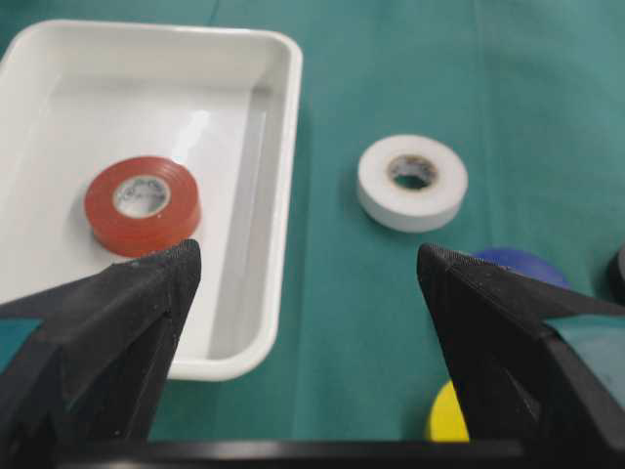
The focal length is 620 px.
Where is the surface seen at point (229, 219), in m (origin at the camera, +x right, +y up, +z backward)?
(-0.050, 0.007, -0.426)

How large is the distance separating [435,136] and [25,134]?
31.0 centimetres

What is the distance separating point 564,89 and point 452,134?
0.391ft

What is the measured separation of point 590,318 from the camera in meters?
0.101

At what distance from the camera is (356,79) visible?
51.9 centimetres

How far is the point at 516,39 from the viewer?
560mm

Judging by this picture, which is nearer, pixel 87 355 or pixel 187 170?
pixel 87 355

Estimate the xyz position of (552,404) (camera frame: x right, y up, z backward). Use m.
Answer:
(0.039, -0.027, -0.096)

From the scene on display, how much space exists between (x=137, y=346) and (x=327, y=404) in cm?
23.1

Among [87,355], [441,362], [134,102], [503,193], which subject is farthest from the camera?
[134,102]

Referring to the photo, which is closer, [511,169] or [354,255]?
[354,255]

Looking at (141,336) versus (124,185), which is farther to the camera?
(124,185)

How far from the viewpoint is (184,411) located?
0.344m

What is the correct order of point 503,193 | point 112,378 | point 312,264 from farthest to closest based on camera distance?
point 503,193
point 312,264
point 112,378

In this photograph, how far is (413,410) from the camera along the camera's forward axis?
1.144ft

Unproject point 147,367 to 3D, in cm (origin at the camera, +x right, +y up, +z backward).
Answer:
(-3.3, -3.0, -13.3)

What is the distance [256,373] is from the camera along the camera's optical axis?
35.9cm

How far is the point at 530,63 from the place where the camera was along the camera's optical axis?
0.541m

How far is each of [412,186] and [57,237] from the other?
0.813ft

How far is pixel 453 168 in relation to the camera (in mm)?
436

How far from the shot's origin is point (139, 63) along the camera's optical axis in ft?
1.636

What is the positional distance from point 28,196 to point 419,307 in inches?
10.86

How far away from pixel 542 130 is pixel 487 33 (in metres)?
0.126
